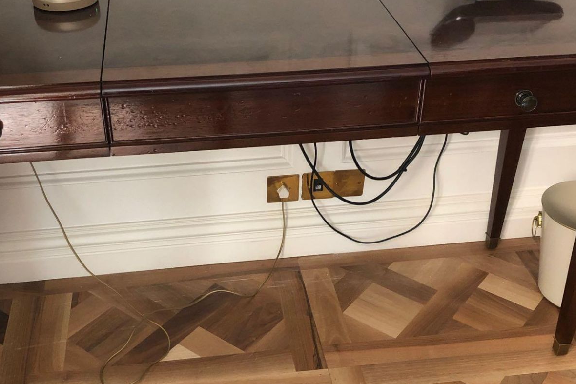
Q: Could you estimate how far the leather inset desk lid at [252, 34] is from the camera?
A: 181 centimeters
